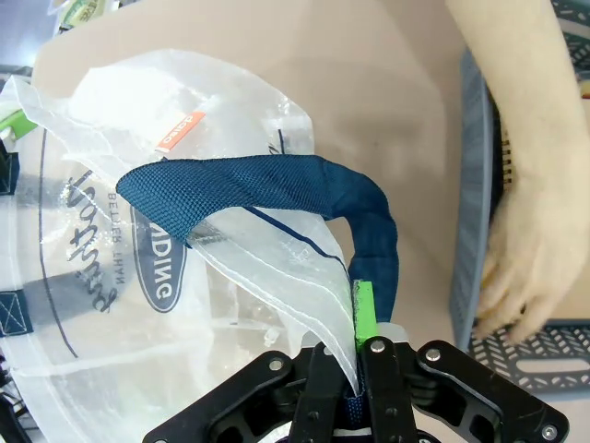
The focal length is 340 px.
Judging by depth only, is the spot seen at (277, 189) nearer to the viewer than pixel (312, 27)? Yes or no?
yes
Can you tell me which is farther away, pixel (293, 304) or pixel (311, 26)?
pixel (311, 26)
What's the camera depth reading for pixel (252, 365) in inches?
3.9
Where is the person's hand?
In the grey basket
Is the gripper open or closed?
Closed, or nearly so
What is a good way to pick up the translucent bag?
Lift it by its strap
